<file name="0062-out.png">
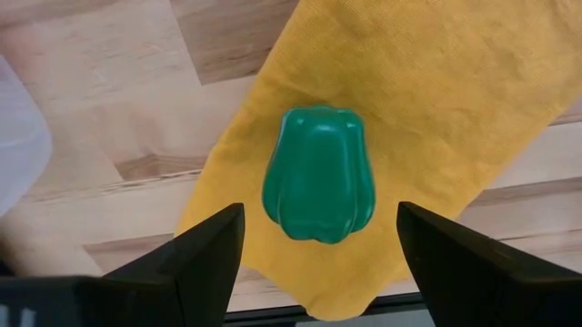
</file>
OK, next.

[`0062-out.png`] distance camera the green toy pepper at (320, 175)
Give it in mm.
109 mm
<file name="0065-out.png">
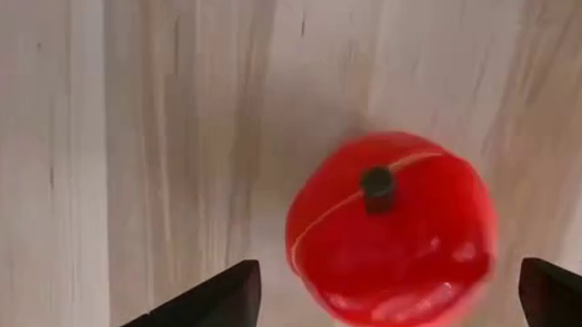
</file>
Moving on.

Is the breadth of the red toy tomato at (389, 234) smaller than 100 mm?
yes
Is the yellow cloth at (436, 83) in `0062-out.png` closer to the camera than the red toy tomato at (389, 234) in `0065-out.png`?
no
